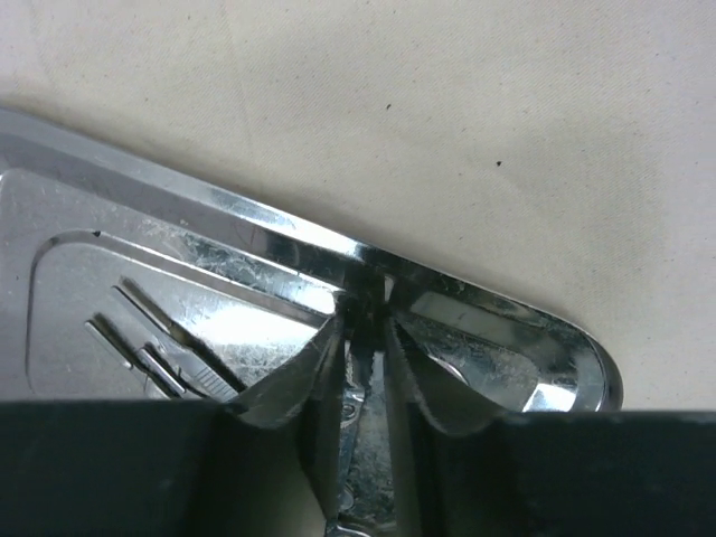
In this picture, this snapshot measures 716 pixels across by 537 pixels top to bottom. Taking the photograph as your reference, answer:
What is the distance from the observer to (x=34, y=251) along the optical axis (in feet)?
0.51

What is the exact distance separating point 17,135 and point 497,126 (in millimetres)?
148

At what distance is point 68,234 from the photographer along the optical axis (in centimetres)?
15.1

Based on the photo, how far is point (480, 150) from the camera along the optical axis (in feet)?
0.42

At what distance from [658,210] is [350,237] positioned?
0.09m

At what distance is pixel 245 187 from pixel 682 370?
0.511 feet

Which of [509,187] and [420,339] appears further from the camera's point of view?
[420,339]

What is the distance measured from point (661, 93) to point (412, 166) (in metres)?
0.07

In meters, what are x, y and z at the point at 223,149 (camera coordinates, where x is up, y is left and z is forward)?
(0.039, 0.044, 0.135)

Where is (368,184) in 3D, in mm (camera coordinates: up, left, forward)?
(28, -1, 134)

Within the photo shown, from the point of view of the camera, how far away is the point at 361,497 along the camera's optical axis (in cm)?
18.0

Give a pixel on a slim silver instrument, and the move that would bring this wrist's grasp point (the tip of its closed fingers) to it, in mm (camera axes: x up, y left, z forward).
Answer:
(363, 480), offset (-65, 0, 28)

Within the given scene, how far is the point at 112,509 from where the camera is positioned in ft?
0.10

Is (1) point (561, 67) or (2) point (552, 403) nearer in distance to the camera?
(1) point (561, 67)

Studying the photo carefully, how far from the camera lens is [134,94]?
0.13 metres

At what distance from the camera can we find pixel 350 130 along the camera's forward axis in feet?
0.42

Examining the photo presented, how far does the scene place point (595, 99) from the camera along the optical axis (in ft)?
0.39
